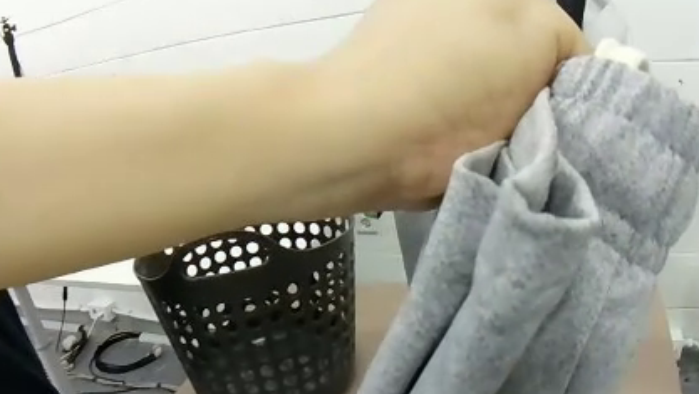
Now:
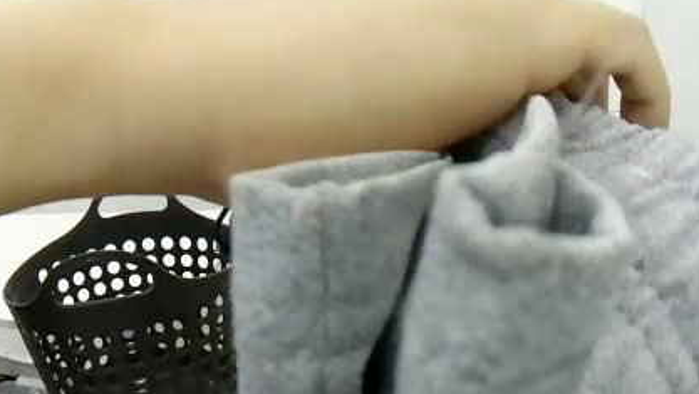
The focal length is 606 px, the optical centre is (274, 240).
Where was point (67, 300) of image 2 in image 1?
[192, 271]
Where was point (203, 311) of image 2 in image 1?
[316, 275]
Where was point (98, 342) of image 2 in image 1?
[221, 308]
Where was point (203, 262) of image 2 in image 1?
[315, 231]
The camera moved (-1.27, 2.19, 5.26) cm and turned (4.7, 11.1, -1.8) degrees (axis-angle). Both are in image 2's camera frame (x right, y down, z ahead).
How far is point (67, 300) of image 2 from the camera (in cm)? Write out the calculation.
Match in image 1: (192, 271)
Lens distortion: too large to triangulate
Depth ~ 62.8 cm
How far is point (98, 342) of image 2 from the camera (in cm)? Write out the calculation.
Match in image 1: (221, 308)
Lens distortion: too large to triangulate
Depth ~ 47.1 cm
